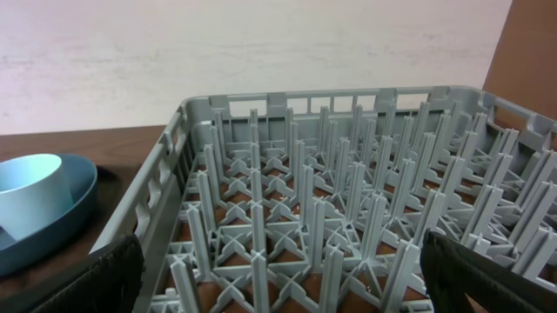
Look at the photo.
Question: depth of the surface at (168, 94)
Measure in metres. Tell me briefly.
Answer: The estimated depth of the surface at (168, 94) from the camera is 0.577 m.

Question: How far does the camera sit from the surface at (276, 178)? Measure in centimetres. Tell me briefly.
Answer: The distance between the lens and the surface at (276, 178) is 37.8 cm.

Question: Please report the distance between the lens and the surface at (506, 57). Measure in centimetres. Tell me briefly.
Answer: The estimated depth of the surface at (506, 57) from the camera is 57.5 cm.

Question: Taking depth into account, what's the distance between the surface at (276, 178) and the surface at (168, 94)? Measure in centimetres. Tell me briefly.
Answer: The Euclidean distance from the surface at (276, 178) to the surface at (168, 94) measures 33.5 cm.

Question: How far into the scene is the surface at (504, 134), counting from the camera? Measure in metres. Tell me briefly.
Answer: The distance between the lens and the surface at (504, 134) is 0.362 m.

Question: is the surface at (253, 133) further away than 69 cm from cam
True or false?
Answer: false

